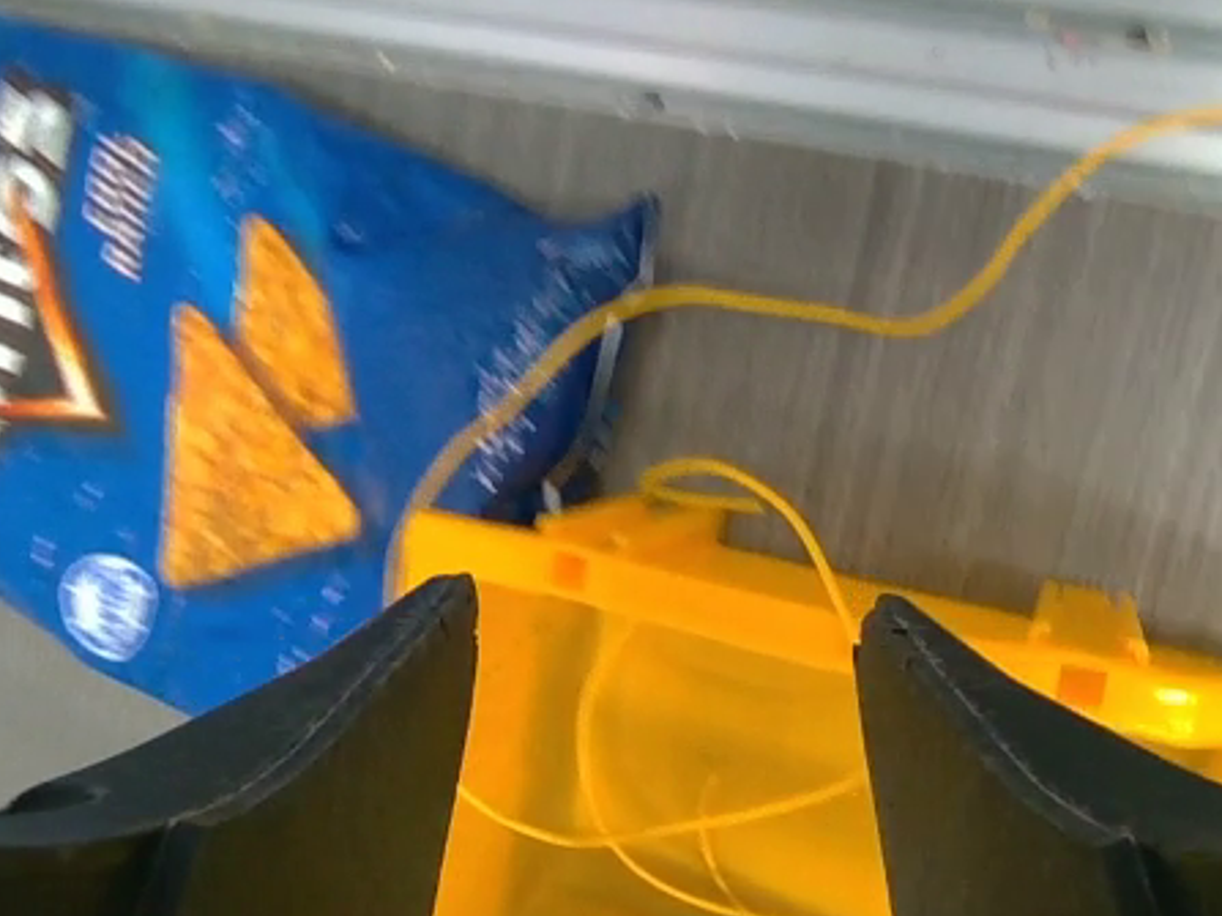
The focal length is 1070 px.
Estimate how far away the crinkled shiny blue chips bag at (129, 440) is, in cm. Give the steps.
Real size: about 16.7 cm
Endpoints: (66, 640), (245, 80)
Apparent size = sqrt((245 - 66)^2 + (640 - 80)^2) = 588 px
Distance = focal length * real size / apparent size = 1070 * 16.7 / 588 = 30.4 cm
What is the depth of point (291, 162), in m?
0.272
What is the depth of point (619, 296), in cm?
23.1
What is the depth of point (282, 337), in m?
0.282
